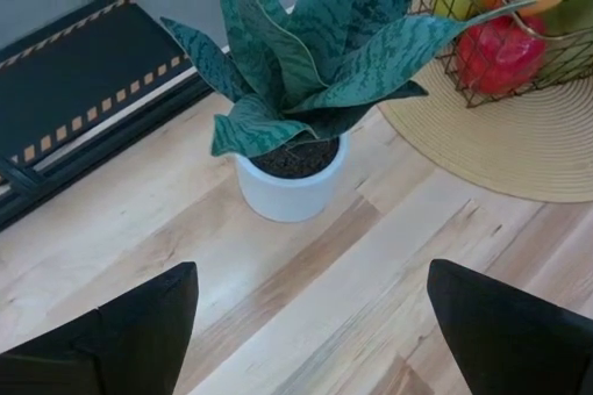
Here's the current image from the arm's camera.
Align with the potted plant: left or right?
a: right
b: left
a
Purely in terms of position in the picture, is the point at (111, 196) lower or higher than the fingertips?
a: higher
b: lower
a
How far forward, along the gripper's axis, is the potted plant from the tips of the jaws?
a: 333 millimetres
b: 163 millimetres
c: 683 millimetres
b
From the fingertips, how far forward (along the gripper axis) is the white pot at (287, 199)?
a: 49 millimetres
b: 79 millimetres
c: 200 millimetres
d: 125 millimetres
c
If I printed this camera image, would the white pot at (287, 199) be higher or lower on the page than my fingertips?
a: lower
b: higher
b
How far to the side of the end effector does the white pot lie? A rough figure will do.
4 millimetres to the left
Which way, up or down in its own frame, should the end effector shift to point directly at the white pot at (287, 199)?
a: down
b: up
a
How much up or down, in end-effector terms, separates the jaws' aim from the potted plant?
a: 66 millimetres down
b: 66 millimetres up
b
